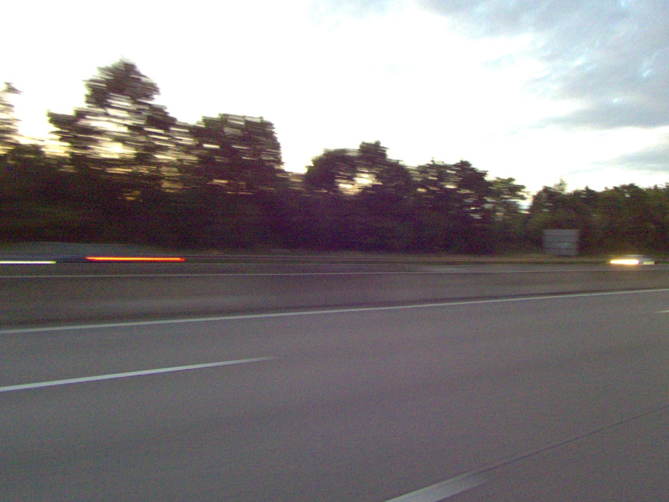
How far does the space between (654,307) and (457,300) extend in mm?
5674

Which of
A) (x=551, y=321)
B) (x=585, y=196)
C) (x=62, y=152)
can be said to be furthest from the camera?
(x=585, y=196)

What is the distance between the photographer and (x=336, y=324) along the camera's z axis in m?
8.29

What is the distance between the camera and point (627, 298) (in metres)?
14.0

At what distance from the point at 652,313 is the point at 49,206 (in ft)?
126

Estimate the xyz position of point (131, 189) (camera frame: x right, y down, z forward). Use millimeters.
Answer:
(-17425, -5117, 37164)

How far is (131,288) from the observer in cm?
877

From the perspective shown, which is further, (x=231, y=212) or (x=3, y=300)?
(x=231, y=212)

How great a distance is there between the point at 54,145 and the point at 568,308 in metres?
35.3

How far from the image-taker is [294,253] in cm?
3537

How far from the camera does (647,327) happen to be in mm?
8554

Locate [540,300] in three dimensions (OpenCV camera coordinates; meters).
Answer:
(6.63, 1.52, 13.20)

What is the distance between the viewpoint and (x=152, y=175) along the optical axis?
33731 mm

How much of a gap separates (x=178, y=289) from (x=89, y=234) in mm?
28842

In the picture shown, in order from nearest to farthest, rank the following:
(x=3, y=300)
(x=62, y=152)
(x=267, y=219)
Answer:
(x=3, y=300), (x=62, y=152), (x=267, y=219)

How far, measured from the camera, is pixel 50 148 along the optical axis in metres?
33.0

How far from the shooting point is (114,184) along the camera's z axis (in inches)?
1412

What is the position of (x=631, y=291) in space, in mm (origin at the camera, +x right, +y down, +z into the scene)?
(12323, 1607, 16826)

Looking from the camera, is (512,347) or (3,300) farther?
(3,300)

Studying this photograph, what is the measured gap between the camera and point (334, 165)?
142 feet

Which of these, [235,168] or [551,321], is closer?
[551,321]

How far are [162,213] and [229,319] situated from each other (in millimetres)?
29250

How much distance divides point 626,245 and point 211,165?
218 feet
